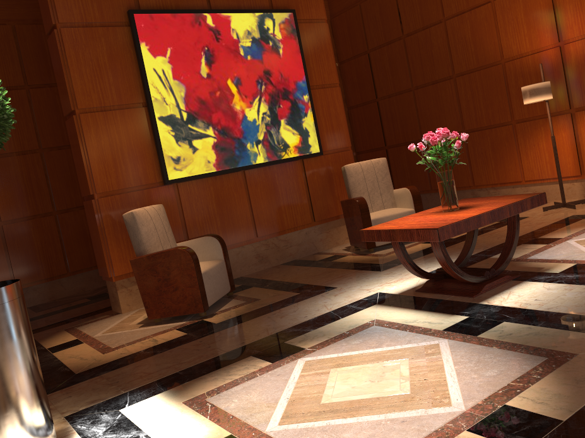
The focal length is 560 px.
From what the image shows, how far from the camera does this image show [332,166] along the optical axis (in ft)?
22.3

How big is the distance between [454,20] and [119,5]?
178 inches

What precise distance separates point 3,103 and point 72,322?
3308 mm

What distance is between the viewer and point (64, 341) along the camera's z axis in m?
4.73

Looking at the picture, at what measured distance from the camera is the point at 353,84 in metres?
9.52

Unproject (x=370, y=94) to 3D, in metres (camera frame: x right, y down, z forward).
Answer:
(1.30, -2.07, 9.23)

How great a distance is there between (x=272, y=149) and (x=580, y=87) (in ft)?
12.0

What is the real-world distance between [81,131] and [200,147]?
3.81ft

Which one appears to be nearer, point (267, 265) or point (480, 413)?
point (480, 413)

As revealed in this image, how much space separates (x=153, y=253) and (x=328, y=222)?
106 inches

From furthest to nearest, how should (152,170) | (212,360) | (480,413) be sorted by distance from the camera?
1. (152,170)
2. (212,360)
3. (480,413)

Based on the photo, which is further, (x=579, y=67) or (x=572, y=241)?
(x=579, y=67)

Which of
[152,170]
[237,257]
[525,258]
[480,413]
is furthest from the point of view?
[237,257]

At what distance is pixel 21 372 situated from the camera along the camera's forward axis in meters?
2.58

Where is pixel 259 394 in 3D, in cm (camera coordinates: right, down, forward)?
(-16, 86, 277)

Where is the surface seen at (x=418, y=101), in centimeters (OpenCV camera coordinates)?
(192, -179, 842)

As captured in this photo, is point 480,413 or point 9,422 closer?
point 480,413

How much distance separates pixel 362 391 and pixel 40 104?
20.0 ft

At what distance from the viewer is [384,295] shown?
13.5ft

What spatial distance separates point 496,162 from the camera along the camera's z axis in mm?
7547

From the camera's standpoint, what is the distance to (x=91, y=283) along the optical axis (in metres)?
7.36

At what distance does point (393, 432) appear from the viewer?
84.4 inches

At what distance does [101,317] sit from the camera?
5.40 m
